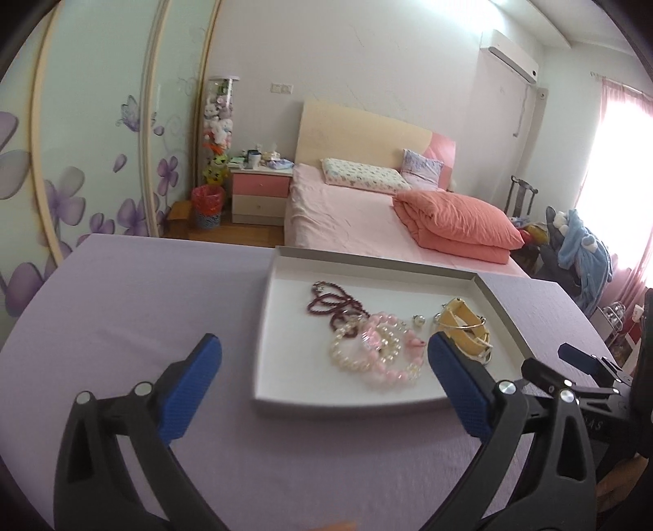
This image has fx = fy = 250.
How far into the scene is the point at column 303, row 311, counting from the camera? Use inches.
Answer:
11.0 inches
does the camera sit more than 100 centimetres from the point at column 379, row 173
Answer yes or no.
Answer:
Yes
